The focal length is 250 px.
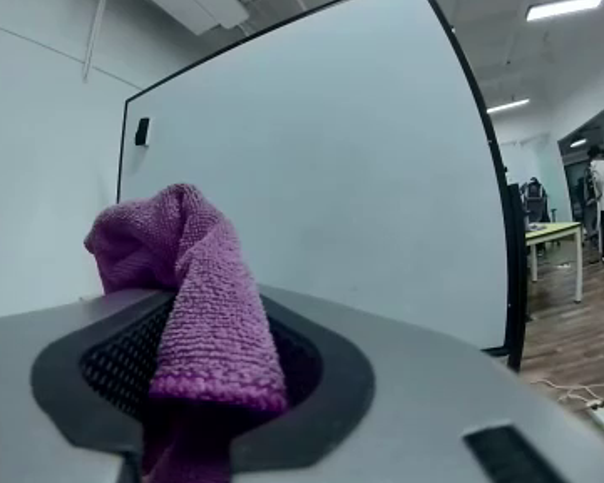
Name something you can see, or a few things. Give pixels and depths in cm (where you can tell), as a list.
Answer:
- whiteboard [325, 177]: 58.5 cm
- purple cloth [199, 303]

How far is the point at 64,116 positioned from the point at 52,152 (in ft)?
0.767

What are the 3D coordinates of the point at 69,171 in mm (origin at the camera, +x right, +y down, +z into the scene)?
(-1181, -294, 902)

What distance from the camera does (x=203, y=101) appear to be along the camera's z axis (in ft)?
2.209

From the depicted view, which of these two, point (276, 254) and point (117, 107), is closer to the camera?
point (276, 254)

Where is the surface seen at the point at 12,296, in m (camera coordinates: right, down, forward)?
(-1.219, 0.379, 0.691)

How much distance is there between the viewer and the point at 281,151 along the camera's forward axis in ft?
2.006

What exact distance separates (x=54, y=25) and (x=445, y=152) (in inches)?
76.31

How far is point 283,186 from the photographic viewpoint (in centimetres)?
61.7

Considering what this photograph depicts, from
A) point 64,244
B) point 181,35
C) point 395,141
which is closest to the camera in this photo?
point 395,141

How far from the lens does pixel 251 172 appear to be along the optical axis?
641 millimetres

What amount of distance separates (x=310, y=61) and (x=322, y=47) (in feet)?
0.161

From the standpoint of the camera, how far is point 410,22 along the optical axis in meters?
0.479

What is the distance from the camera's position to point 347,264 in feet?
1.918

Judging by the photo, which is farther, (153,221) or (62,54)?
(62,54)

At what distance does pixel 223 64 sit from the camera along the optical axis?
64.2 cm

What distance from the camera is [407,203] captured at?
537 millimetres

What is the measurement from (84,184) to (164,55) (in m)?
1.347
